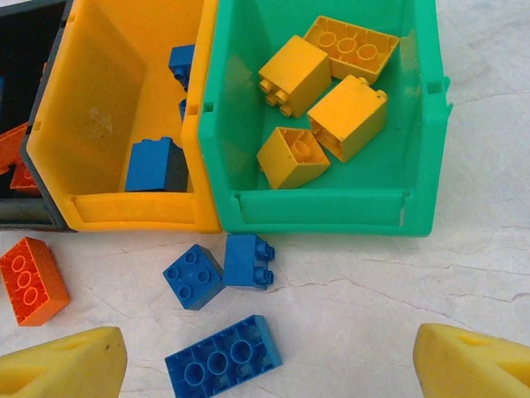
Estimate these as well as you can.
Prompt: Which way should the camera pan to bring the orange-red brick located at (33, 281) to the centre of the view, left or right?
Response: left

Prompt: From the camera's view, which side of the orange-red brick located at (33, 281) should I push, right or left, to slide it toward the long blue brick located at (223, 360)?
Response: left

